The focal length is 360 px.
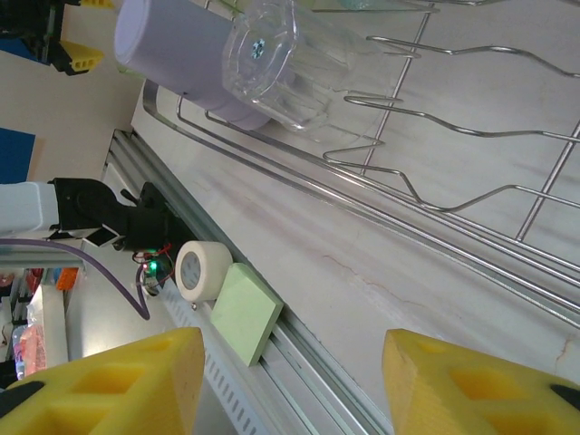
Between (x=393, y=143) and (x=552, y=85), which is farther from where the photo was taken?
(x=393, y=143)

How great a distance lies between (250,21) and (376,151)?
0.433ft

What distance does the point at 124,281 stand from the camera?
59.8cm

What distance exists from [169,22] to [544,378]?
279 millimetres

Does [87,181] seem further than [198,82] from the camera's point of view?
Yes

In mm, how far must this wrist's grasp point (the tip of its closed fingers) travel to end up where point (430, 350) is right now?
34

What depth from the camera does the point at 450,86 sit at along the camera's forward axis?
0.802 feet

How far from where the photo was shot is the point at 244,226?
392mm

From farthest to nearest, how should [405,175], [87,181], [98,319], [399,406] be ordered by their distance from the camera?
[98,319] → [87,181] → [405,175] → [399,406]

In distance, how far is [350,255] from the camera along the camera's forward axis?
293mm

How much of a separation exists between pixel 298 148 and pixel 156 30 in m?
0.155

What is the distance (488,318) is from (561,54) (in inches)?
6.28

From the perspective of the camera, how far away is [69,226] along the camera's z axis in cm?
39.2

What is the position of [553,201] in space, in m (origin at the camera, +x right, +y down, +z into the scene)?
(0.150, -0.009, 0.200)

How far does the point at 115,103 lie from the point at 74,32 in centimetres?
13.1

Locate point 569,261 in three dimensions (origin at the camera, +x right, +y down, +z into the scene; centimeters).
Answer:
(15.3, 2.4, 19.2)

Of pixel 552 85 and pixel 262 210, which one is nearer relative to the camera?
pixel 552 85

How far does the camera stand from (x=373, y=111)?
28.7 cm

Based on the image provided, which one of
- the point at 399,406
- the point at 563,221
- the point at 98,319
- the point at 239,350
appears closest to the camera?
the point at 399,406

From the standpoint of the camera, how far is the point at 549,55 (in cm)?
20.6

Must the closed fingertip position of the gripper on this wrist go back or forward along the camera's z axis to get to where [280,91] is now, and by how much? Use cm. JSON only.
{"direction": "forward", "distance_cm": 12.2}

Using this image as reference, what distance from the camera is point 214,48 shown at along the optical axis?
0.271 metres

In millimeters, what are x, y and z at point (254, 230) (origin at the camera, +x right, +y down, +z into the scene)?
(-36, 14, 380)

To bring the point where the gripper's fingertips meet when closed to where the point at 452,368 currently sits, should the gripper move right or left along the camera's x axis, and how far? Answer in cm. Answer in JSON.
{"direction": "right", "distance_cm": 3.1}

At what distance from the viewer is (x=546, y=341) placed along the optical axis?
0.196 meters

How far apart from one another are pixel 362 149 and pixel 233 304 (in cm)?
20.7

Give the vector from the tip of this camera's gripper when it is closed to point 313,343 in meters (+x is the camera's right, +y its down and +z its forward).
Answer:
(0.021, 0.077, 0.220)
